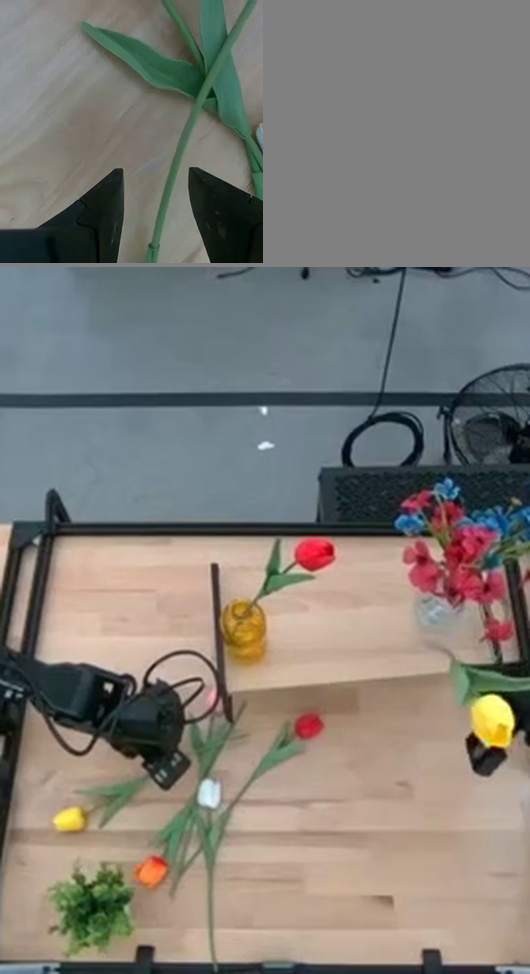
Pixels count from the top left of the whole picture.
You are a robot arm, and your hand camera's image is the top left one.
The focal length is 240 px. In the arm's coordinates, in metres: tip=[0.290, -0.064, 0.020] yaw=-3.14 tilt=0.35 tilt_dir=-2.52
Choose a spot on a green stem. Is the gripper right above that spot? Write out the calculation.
Green stem: at (178, 156)
Where the gripper would land: (138, 161)
Gap right in the picture ≈ 0.023 m
Gap up in the picture ≈ 0.003 m
Picture right, in the arm's axes = (cos(yaw), sin(yaw)) = (cos(-3.14), sin(-3.14)) = (-1.000, -0.002)
Picture up, in the arm's axes = (-sin(yaw), cos(yaw)) = (0.002, -1.000)
Move = gap right × picture right + gap up × picture up = 0.023 × (-1.000, -0.002) + 0.003 × (0.002, -1.000) = (-0.023, -0.003) m
New position = tip + move = (0.290, -0.064) + (-0.023, -0.003) = (0.267, -0.067) m
Length of the move = √((-0.023)² + (-0.003)²) = 0.023 m
Lined up (within 0.02 m)? 0.023 ≥ 0.02, so no
